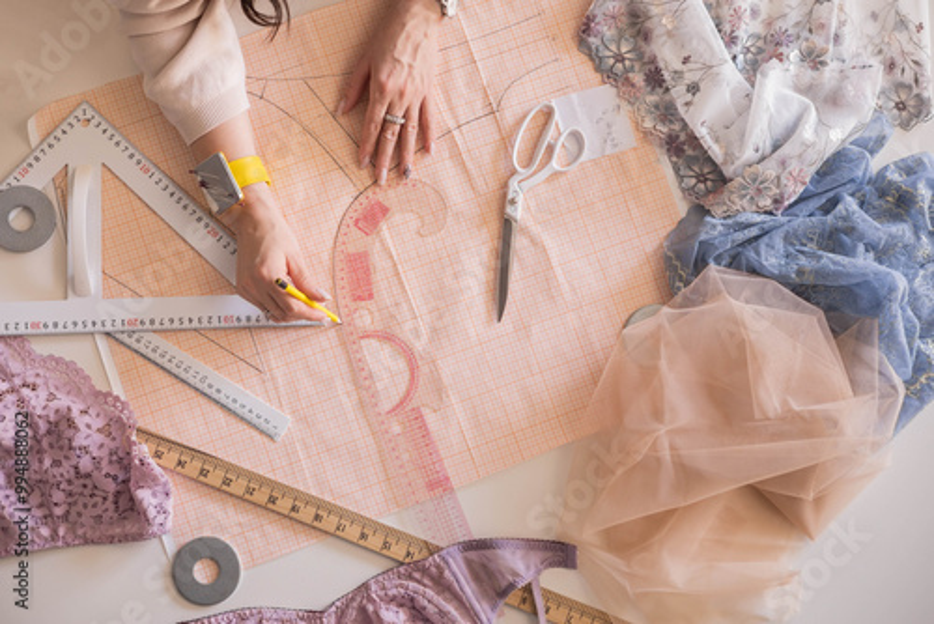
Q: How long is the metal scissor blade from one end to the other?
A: It measures roughly 97 mm.
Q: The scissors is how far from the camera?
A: Maybe 1153 mm.
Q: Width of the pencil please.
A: About 7 mm.
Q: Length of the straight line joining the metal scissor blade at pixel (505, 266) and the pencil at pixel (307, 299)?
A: Estimated: 185 mm.
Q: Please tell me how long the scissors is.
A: About 209 mm, I think.
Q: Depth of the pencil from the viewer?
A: Close to 1097 mm.
